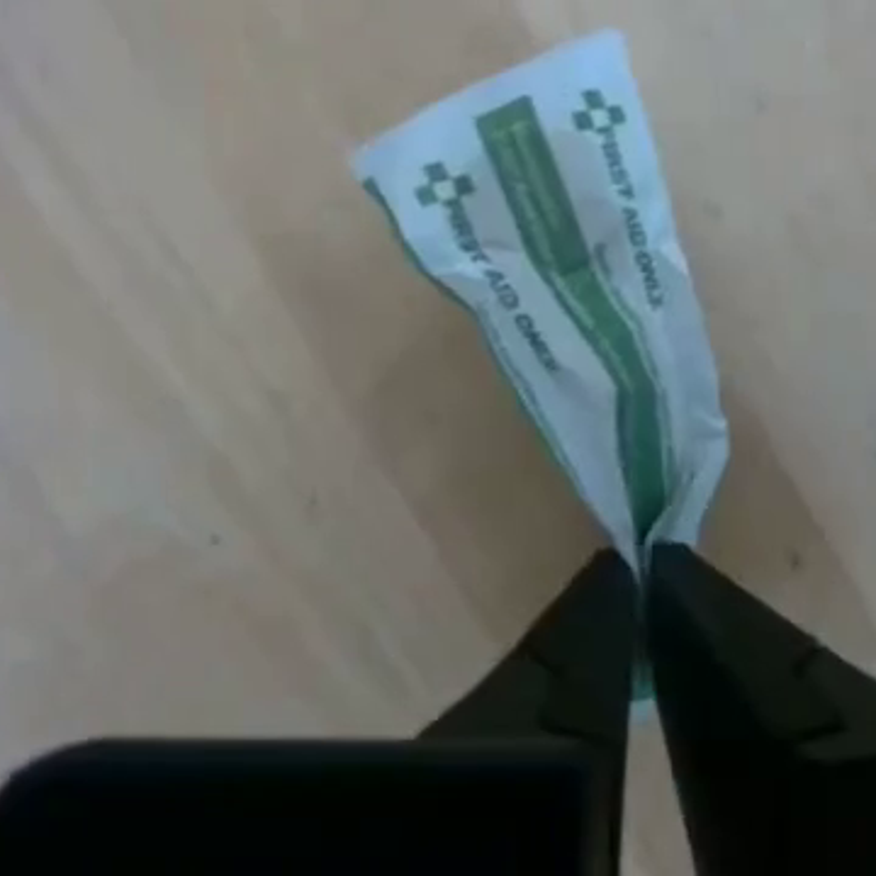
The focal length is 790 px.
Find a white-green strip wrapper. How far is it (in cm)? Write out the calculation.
Position in the image: (514, 178)
Opposite edges: (477, 87), (716, 485)
Size in the image = sqrt((716 - 477)**2 + (485 - 87)**2) = 464 px
True size ~ 5.6 cm
Distance from the camera = focal length * true size / size in the image = 790 * 5.6 / 464 = 9.5 cm
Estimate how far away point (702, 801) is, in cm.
8.0
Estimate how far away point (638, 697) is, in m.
0.10
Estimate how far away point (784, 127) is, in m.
0.09
